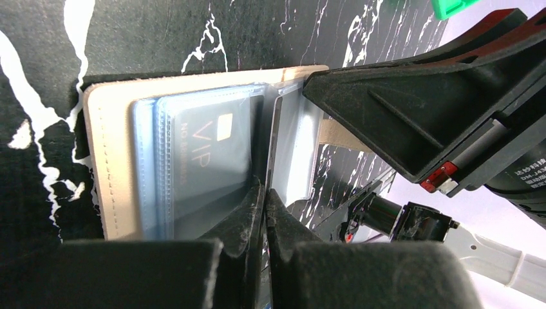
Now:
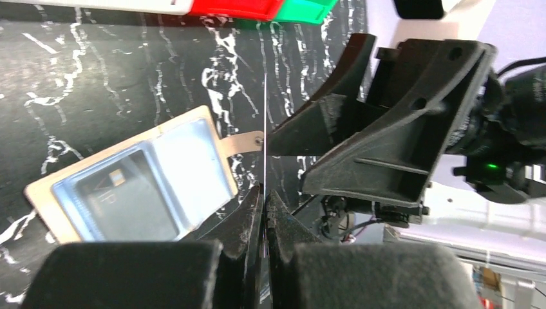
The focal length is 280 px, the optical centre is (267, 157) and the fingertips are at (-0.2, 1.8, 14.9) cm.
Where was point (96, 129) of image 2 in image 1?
[255, 34]
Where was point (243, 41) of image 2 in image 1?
[387, 3]
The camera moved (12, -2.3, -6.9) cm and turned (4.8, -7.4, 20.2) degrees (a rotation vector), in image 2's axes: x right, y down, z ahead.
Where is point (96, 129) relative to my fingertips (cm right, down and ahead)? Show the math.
Same point in image 1: (255, 34)
Lens distortion: small
Corrected for the turn = (255, 34) rotated by (-4.8, 7.4, -20.2) degrees = (254, 66)
Shift in x = 254 - 96 = 158 px
Pixels from centre = 254 - 267 = -13 px
Depth = (focal length * move right - pixels from centre * move ahead) / shift = (280 * 12 - (-13) * (-6.9)) / 158 = (3360 - 89.7) / 158 = 3270.3 / 158 = 20.7 cm
Right of the camera ≈ -12.8 cm
Down from the camera ≈ -2.1 cm
Offset = (right, down, depth) - fingertips = (-12.8, -2.1, 20.7) - (-0.2, 1.8, 14.9) = (-12.6, -3.9, 5.8) cm
Between the fingers? no
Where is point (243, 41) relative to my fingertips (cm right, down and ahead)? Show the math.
Same point in image 1: (387, 3)
Lens distortion: small
Corrected for the turn = (387, 3) rotated by (-4.8, 7.4, -20.2) degrees = (366, -13)
Shift in x = 366 - 243 = 123 px
Pixels from centre = 366 - 267 = 99 px
Depth = (focal length * move right - pixels from centre * move ahead) / shift = (280 * 12 - 99 * (-6.9)) / 123 = (3360 - (-683.1)) / 123 = 4043.1 / 123 = 32.9 cm
Right of the camera = (x - centre x) * depth / focal length = (243 - 267) * 32.9 / 280 = -2.8 cm
Down from the camera = (y - centre y) * depth / focal length = (41 - 157) * 32.9 / 280 = -13.6 cm
Offset = (right, down, depth) - fingertips = (-2.8, -13.6, 32.9) - (-0.2, 1.8, 14.9) = (-2.6, -15.4, 18.0) cm
Between the fingers? no
